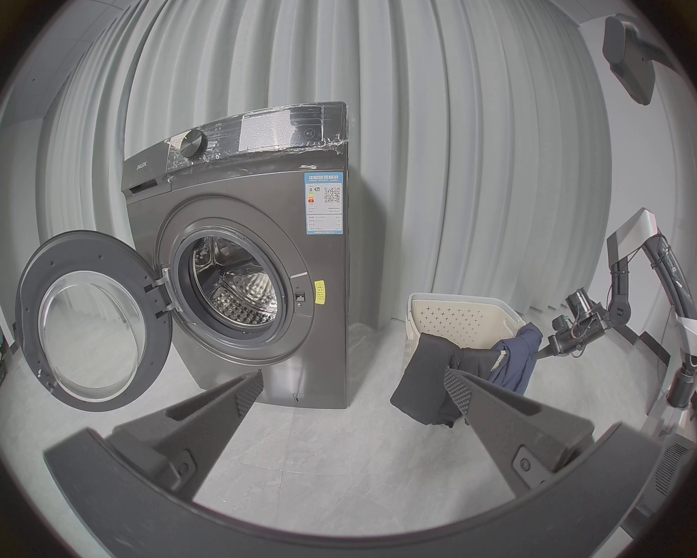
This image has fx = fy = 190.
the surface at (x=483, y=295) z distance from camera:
0.970 metres
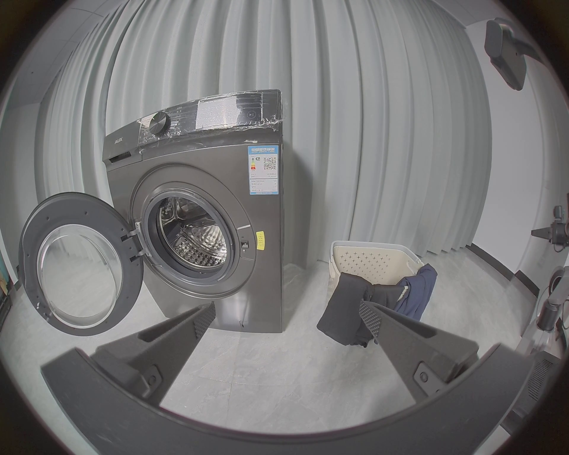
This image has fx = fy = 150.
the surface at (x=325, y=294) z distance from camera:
0.810 metres
